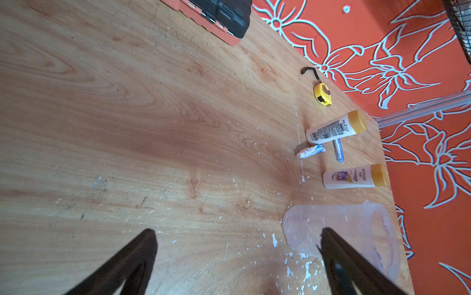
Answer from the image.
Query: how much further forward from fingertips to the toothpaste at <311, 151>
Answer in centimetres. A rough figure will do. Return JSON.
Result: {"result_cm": 26}
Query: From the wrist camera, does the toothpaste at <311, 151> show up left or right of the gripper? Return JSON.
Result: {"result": "right"}
